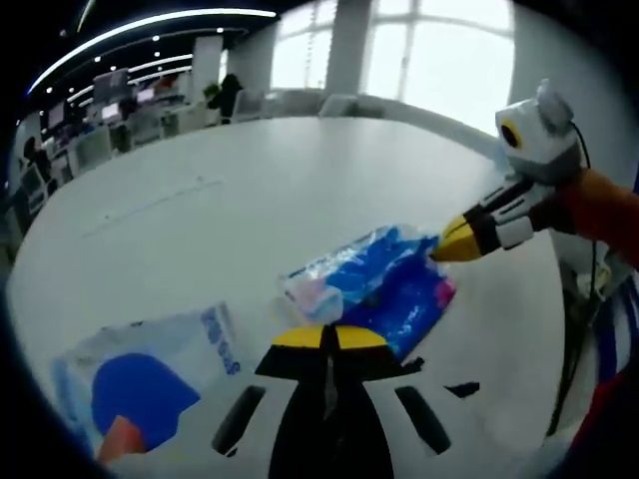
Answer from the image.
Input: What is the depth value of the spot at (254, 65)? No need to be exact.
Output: Approximately 348 cm.
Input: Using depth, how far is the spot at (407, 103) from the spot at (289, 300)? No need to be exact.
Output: Approximately 248 cm.
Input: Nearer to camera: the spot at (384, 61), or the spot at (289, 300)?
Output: The spot at (289, 300).
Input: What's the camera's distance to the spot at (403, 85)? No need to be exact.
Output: Approximately 183 cm.
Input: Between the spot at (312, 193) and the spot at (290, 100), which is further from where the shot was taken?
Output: The spot at (290, 100).
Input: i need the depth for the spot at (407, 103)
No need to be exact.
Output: Approximately 191 cm.
